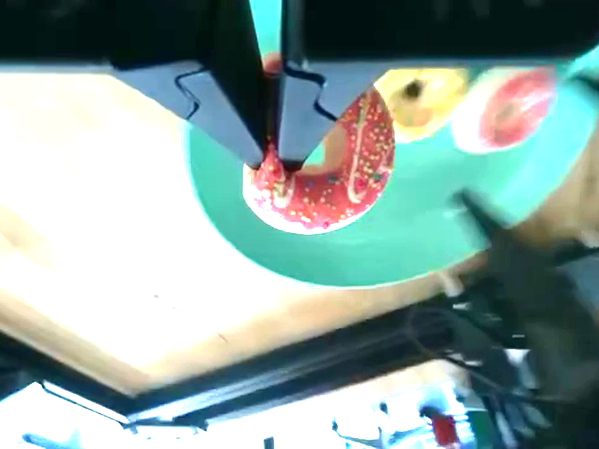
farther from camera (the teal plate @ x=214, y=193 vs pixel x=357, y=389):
Pixel x=357, y=389
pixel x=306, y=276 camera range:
248 mm
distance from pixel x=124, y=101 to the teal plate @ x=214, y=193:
56 mm
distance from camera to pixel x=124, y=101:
178 mm
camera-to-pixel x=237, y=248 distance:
216 mm
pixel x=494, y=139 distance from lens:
196 mm
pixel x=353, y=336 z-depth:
336 mm
